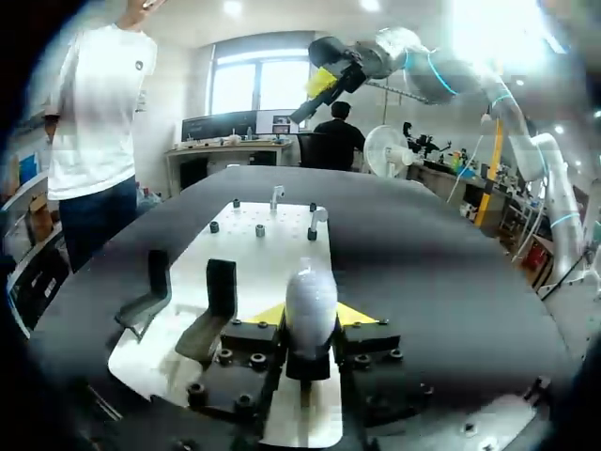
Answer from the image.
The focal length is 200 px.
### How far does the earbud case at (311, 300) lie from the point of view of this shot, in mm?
approximately 73 millimetres

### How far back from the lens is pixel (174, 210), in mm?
approximately 294 millimetres

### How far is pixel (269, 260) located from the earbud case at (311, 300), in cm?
approximately 11.9 centimetres

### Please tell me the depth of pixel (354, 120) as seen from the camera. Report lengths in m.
approximately 2.440 metres

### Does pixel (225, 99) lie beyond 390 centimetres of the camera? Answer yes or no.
no

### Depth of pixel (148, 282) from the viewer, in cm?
approximately 14.3 centimetres

